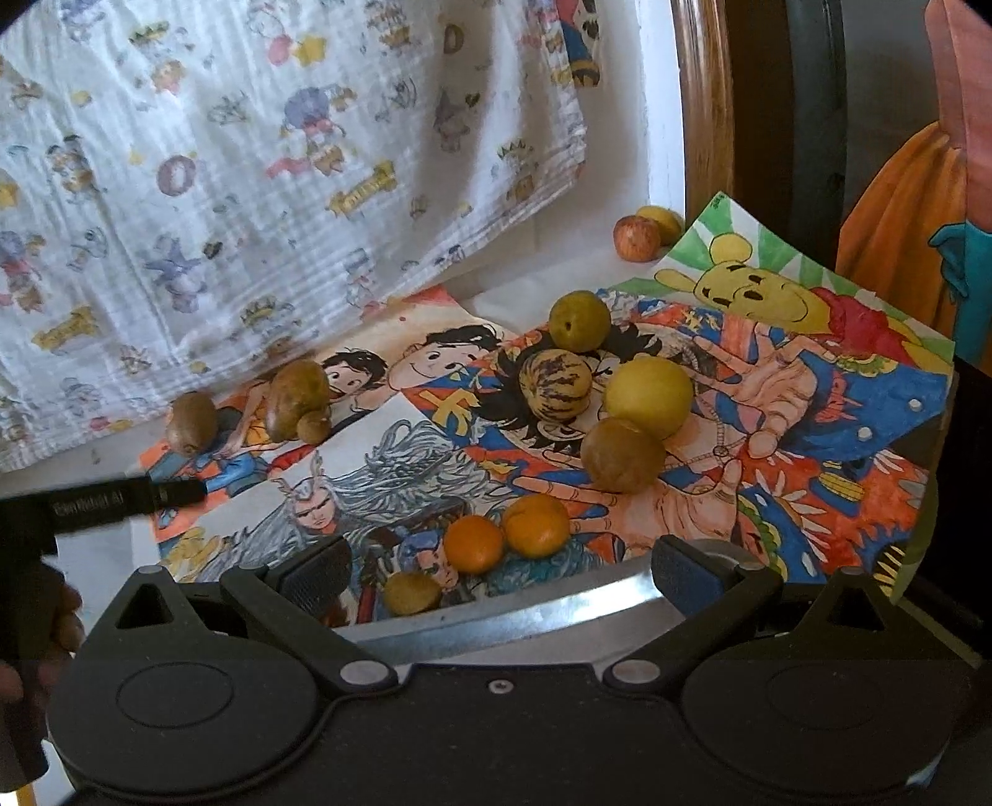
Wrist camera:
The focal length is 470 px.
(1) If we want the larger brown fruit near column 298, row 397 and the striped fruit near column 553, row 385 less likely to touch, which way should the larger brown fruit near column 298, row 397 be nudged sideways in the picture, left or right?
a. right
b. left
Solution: b
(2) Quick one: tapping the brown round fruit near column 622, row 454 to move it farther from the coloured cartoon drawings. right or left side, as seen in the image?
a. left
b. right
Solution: b
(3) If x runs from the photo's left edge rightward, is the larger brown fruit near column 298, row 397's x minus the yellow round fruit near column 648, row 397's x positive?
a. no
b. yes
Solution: a
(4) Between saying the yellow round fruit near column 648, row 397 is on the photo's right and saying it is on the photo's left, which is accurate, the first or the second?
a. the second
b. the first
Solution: b
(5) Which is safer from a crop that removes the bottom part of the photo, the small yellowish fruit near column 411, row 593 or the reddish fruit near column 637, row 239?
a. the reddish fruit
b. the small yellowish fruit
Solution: a
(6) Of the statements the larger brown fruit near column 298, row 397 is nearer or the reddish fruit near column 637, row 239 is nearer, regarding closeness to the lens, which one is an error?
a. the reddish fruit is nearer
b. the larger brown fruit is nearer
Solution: a
